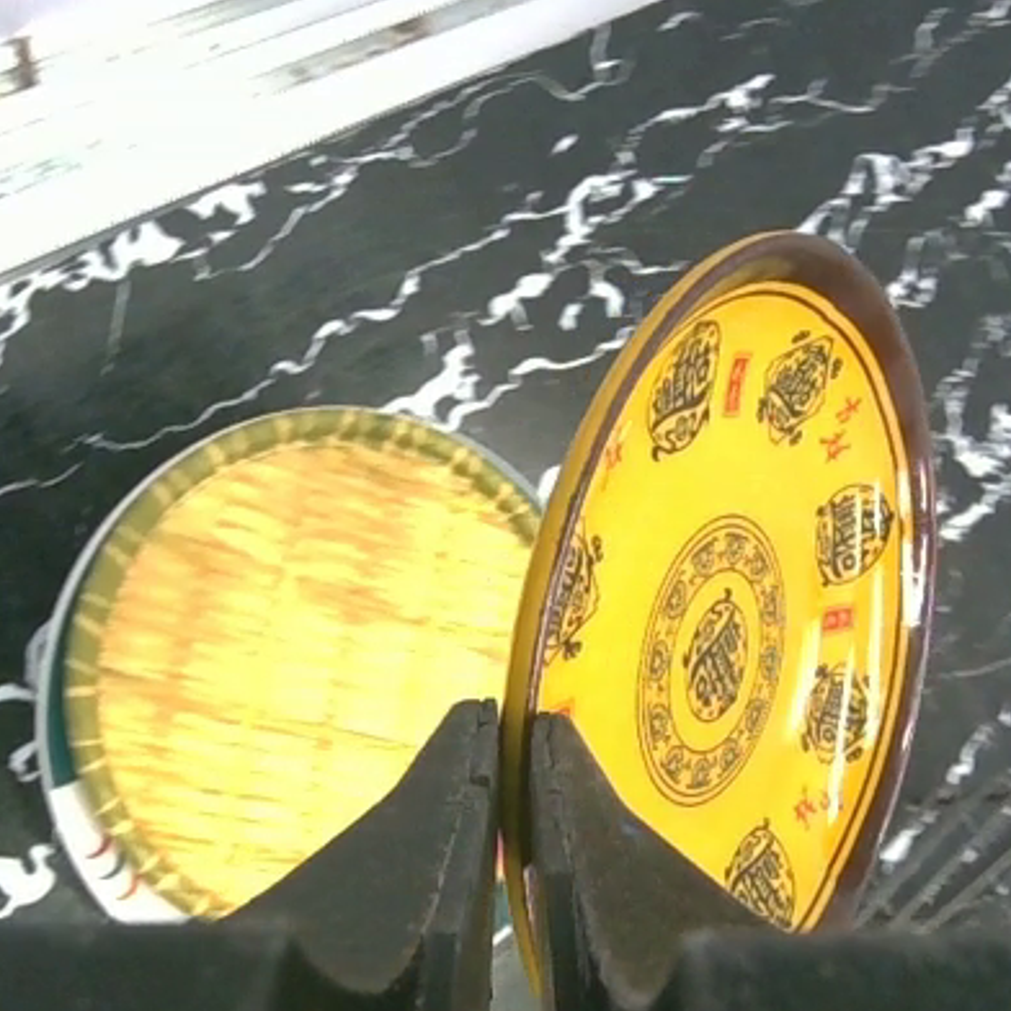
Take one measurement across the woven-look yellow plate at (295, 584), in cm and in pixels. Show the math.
True size ≈ 17.2 cm
Opposite edges: (81, 801), (476, 450)
Apparent size = √((476 − 81)² + (801 − 450)²) = 528 px
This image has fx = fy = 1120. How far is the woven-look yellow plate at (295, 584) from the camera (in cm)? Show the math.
Depth = focal length × true size ÷ apparent size = 1120 × 17.2 ÷ 528 = 36.5 cm
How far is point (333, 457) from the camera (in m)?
0.37
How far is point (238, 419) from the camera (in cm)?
38.1
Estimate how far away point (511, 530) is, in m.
0.40
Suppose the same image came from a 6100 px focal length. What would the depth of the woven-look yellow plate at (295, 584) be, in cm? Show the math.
Depth = focal length × true size ÷ apparent size = 6100 × 17.2 ÷ 528 = 198.7 cm
